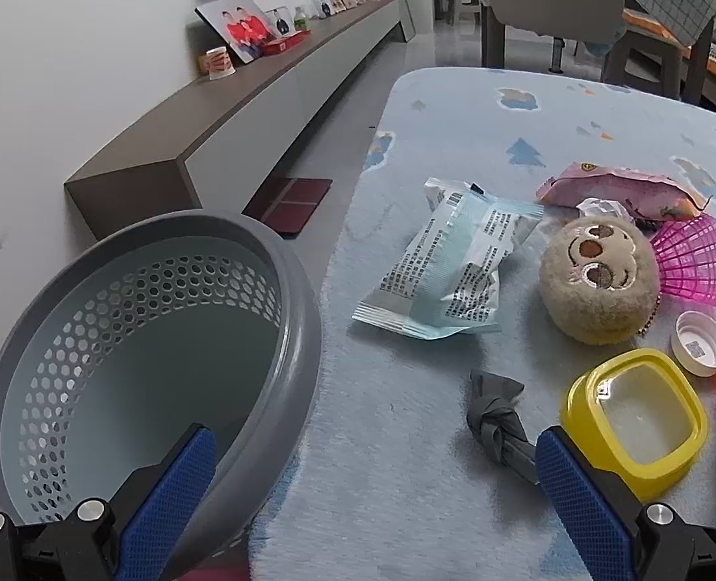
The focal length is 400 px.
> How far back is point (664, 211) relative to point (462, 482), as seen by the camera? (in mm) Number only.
39
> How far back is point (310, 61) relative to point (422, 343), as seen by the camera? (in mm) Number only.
817
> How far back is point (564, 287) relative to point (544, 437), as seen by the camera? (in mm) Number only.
71
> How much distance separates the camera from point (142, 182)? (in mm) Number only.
593
